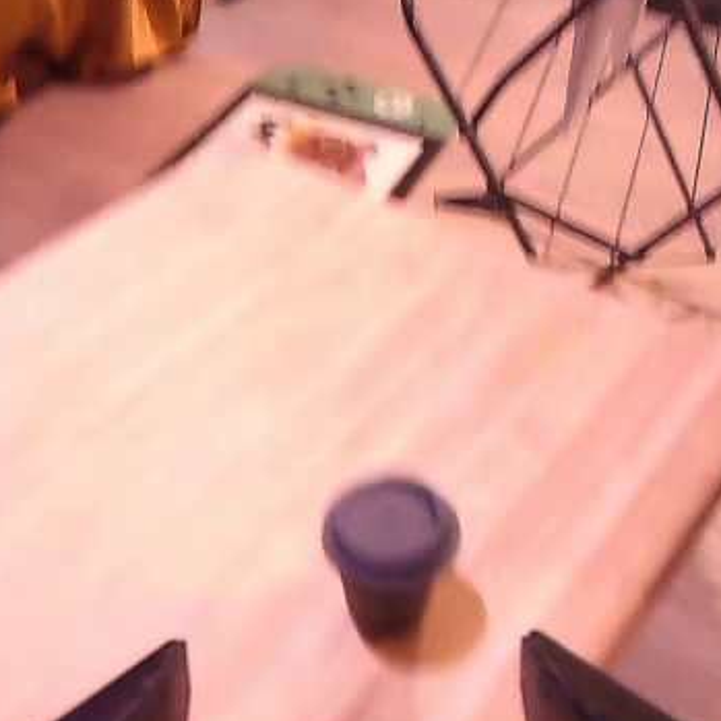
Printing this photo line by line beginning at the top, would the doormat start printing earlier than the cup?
yes
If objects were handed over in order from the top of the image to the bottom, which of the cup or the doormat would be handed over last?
the cup
